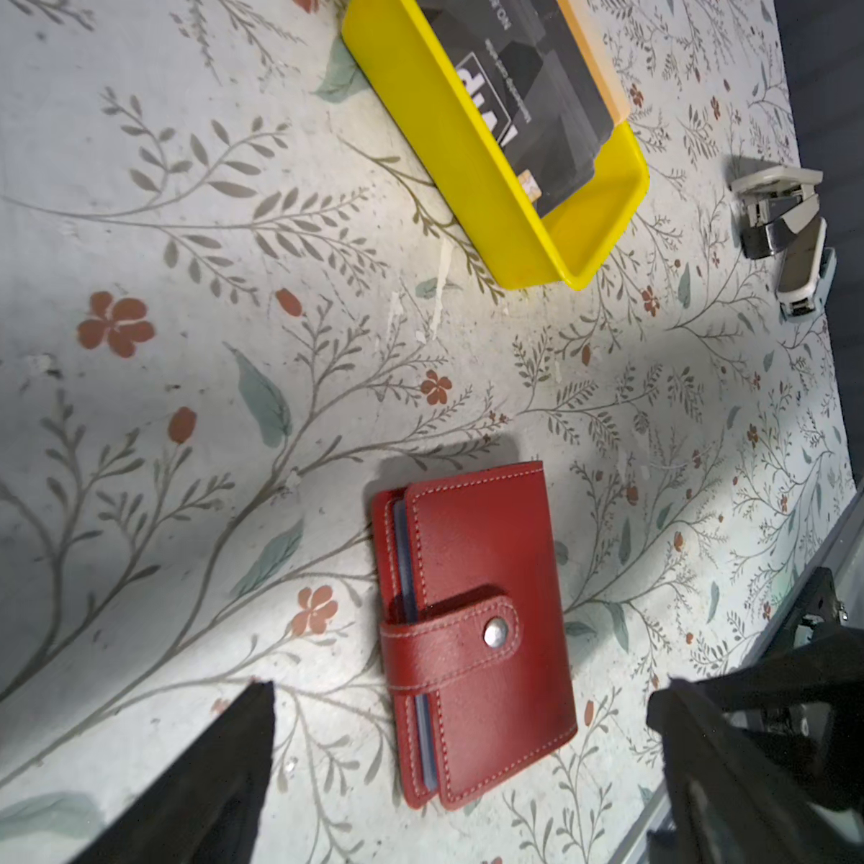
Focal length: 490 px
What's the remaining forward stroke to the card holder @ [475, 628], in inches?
Close to 2.2 inches.

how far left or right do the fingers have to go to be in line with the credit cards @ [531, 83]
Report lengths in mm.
Estimate: 25 millimetres to the right.

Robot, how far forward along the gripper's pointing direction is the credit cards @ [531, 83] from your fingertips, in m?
0.149 metres along the approach axis.

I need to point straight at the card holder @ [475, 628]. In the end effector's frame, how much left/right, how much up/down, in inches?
The gripper should go 0.2 inches to the right and 1.7 inches down.

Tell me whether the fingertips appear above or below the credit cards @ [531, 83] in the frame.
In the frame, the fingertips are below the credit cards @ [531, 83].

